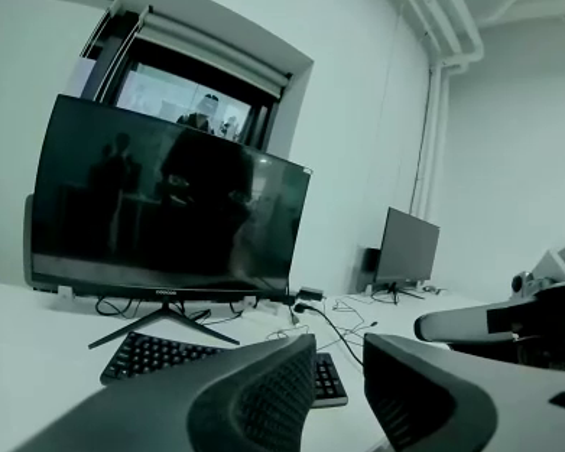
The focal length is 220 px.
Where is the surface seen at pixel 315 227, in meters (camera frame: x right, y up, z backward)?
(0.149, -0.007, -0.982)

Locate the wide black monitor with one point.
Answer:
(168, 208)

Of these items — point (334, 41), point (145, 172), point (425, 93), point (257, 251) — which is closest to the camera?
point (145, 172)

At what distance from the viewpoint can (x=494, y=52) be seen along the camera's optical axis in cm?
107.1

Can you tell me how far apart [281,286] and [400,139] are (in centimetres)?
129.8

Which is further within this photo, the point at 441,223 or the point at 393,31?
the point at 441,223

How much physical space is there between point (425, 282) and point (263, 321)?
1502mm

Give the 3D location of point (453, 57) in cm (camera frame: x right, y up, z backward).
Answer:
(136.8, 150.5, -122.0)

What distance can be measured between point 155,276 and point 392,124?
1442 millimetres

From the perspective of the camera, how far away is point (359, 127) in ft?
3.464

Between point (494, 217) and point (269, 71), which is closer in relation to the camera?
point (269, 71)

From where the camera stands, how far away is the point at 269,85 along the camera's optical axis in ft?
3.236

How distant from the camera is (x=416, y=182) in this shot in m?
1.448

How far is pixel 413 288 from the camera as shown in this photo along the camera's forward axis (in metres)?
1.339

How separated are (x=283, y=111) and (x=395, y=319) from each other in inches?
41.74

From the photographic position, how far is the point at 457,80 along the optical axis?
4.592ft

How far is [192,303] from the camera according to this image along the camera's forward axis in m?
0.673

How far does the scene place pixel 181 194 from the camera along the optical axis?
1.552 ft
